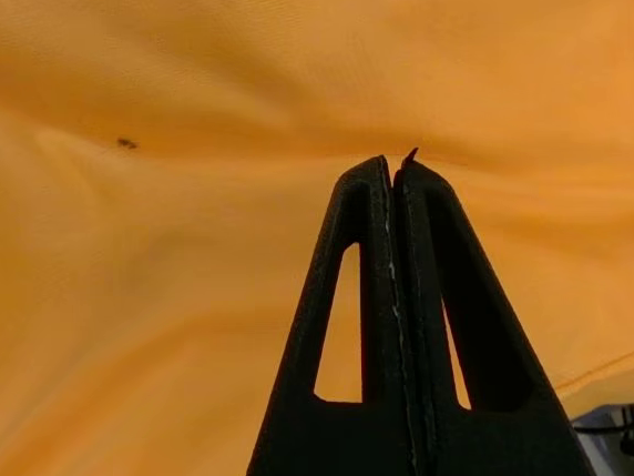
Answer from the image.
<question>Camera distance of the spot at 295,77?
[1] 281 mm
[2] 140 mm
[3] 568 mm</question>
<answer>2</answer>
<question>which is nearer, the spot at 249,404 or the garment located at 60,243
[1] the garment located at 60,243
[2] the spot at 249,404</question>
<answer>1</answer>
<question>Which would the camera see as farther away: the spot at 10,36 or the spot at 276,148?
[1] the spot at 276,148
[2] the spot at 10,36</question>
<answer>1</answer>
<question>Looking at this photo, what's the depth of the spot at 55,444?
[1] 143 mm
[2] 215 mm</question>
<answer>1</answer>
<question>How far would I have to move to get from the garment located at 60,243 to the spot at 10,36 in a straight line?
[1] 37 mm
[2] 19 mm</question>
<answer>1</answer>
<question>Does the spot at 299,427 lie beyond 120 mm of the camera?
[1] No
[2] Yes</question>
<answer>1</answer>
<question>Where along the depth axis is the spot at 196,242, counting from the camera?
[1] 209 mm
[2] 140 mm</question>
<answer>2</answer>
